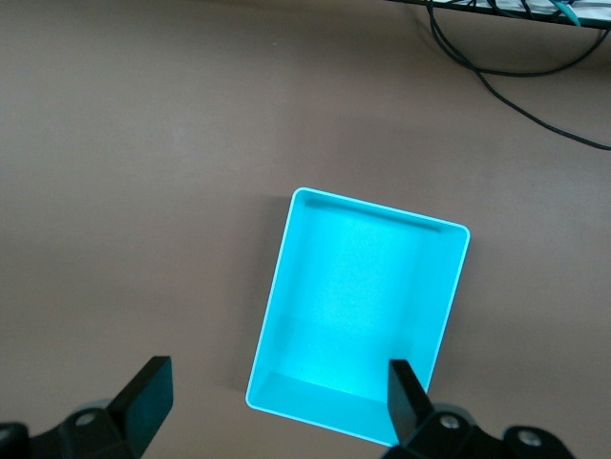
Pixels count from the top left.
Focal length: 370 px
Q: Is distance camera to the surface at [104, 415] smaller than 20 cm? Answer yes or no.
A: yes
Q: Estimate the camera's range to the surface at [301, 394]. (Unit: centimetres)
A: 57.9 cm
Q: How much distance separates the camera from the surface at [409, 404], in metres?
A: 0.117 m
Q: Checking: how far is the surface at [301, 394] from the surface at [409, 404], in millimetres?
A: 506 mm
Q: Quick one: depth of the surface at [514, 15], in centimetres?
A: 55.7 cm
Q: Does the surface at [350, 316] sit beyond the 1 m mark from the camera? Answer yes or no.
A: no
